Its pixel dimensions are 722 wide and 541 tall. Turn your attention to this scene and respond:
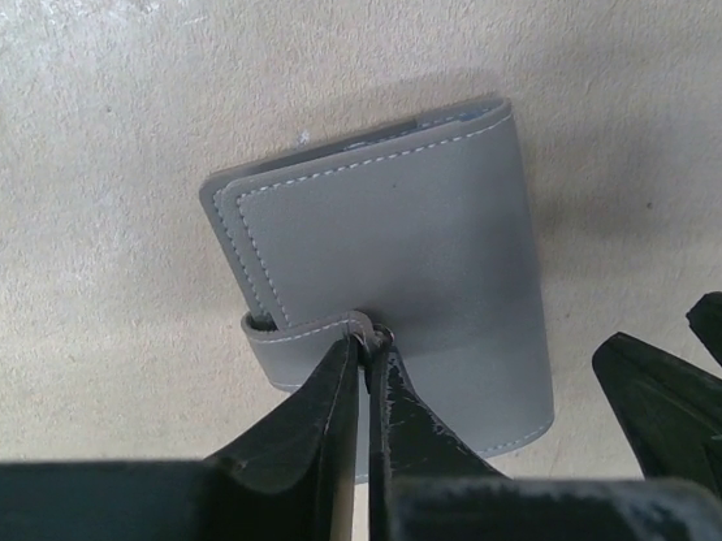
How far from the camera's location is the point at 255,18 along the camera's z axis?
0.420 ft

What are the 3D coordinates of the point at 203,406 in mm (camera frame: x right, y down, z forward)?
(-51, 44, 185)

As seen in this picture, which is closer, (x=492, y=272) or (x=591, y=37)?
(x=591, y=37)

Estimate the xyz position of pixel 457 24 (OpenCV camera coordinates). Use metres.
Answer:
(0.023, -0.058, 0.130)

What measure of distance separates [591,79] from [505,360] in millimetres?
86

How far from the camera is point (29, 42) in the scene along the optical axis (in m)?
0.128

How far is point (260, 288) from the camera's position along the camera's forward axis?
0.154 m

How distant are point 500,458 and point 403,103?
5.42 inches

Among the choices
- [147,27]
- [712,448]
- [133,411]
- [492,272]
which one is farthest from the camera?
[133,411]

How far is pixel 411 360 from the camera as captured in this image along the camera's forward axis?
0.170m

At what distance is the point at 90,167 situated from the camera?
0.469 ft

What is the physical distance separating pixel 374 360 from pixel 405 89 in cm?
6.7

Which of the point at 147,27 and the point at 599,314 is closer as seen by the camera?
the point at 147,27

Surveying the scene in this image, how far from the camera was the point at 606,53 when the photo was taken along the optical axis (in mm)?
135

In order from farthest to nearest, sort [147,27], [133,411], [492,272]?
[133,411]
[492,272]
[147,27]

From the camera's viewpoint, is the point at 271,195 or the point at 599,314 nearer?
the point at 271,195

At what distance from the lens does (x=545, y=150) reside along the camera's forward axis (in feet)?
0.483

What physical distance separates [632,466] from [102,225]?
0.208m

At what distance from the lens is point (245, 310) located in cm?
16.7

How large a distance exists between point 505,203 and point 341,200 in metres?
0.044

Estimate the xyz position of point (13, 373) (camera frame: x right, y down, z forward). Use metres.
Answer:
(-0.104, 0.031, 0.174)

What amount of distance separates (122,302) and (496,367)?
4.45 inches

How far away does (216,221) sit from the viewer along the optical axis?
14.9cm
